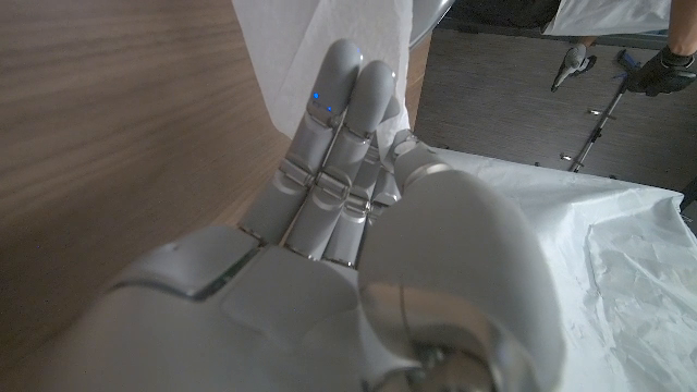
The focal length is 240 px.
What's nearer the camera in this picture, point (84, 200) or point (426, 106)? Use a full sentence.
Between point (84, 200) and point (426, 106), the one more in the foreground is point (84, 200).
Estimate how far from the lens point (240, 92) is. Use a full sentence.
Measured from the camera, point (240, 92) is 0.6ft away.
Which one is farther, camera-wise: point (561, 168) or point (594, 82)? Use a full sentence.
Of point (561, 168) and point (594, 82), the more remote from the camera is point (561, 168).
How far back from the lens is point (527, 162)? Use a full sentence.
In camera coordinates, point (527, 162) has a depth of 5.4ft.
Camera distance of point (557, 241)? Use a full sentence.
The camera is separated from point (557, 241) by 2.0ft.
